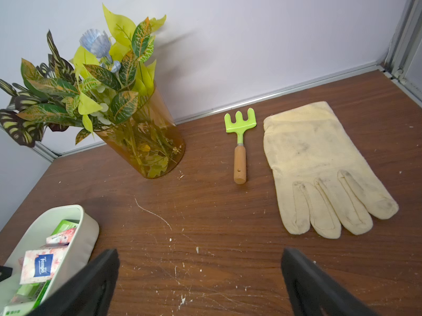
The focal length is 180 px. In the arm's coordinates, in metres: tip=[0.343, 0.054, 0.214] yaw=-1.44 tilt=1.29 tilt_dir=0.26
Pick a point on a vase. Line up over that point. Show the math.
Vase: at (150, 144)
Where the gripper would land: (258, 314)
Offset right in the image ≈ -0.150 m
Offset up in the image ≈ 0.271 m
Image right, in the arm's axes = (cos(yaw), sin(yaw)) = (cos(-1.44), sin(-1.44)) = (0.130, -0.991)
Image up, in the arm's axes = (-sin(yaw), cos(yaw)) = (0.991, 0.130)
Move = offset right * image right + offset up * image up = -0.150 * (0.130, -0.991) + 0.271 * (0.991, 0.130) = (0.249, 0.184) m
Target = tip + move = (0.343, 0.054) + (0.249, 0.184) = (0.592, 0.238) m
Distance to move = sqrt(0.249^2 + 0.184^2) = 0.310 m
Lined up already (within 0.02 m)? 0.310 >= 0.02, so no
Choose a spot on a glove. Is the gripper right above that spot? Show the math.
Glove: at (315, 163)
Where the gripper would land: (258, 314)
Offset right in the image ≈ 0.140 m
Offset up in the image ≈ 0.177 m
Image right, in the arm's axes = (cos(yaw), sin(yaw)) = (cos(-1.44), sin(-1.44)) = (0.130, -0.991)
Image up, in the arm's axes = (-sin(yaw), cos(yaw)) = (0.991, 0.130)
Move = offset right * image right + offset up * image up = 0.140 * (0.130, -0.991) + 0.177 * (0.991, 0.130) = (0.194, -0.116) m
Target = tip + move = (0.343, 0.054) + (0.194, -0.116) = (0.537, -0.062) m
Distance to move = sqrt(0.194^2 + (-0.116)^2) = 0.226 m
Lined up (within 0.02 m)? 0.226 >= 0.02, so no
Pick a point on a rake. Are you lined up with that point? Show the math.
Rake: at (239, 142)
Where the gripper would land: (258, 314)
Offset right in the image ≈ 0.033 m (measured parallel to the ground, though from here the point appears left of the landing spot)
Offset up in the image ≈ 0.278 m
Image right, in the arm's axes = (cos(yaw), sin(yaw)) = (cos(-1.44), sin(-1.44)) = (0.130, -0.991)
Image up, in the arm's axes = (-sin(yaw), cos(yaw)) = (0.991, 0.130)
Move = offset right * image right + offset up * image up = 0.033 * (0.130, -0.991) + 0.278 * (0.991, 0.130) = (0.280, 0.003) m
Target = tip + move = (0.343, 0.054) + (0.280, 0.003) = (0.623, 0.057) m
Distance to move = sqrt(0.280^2 + 0.003^2) = 0.280 m
Lined up (within 0.02 m)? 0.280 >= 0.02, so no
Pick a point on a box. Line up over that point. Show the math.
Box: at (88, 233)
Where the gripper would land: (258, 314)
Offset right in the image ≈ -0.308 m
Offset up in the image ≈ 0.129 m
Image right, in the arm's axes = (cos(yaw), sin(yaw)) = (cos(-1.44), sin(-1.44)) = (0.130, -0.991)
Image up, in the arm's axes = (-sin(yaw), cos(yaw)) = (0.991, 0.130)
Move = offset right * image right + offset up * image up = -0.308 * (0.130, -0.991) + 0.129 * (0.991, 0.130) = (0.088, 0.322) m
Target = tip + move = (0.343, 0.054) + (0.088, 0.322) = (0.431, 0.376) m
Distance to move = sqrt(0.088^2 + 0.322^2) = 0.334 m
Lined up already (within 0.02 m)? 0.334 >= 0.02, so no
